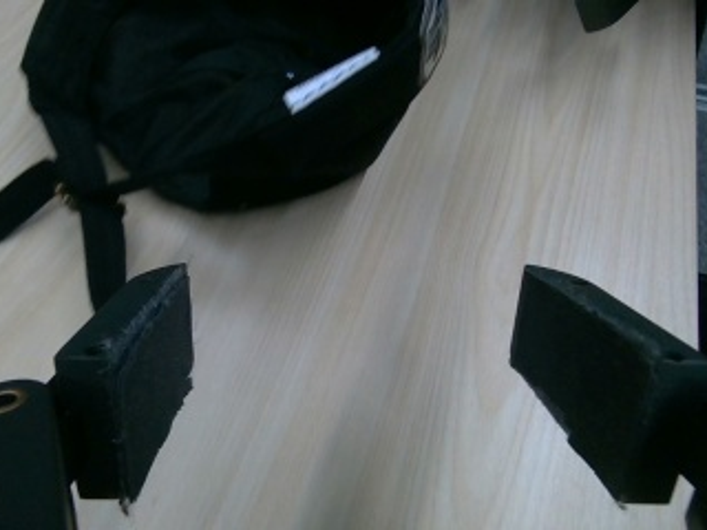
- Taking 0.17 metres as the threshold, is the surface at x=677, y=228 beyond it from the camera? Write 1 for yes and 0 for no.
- 1
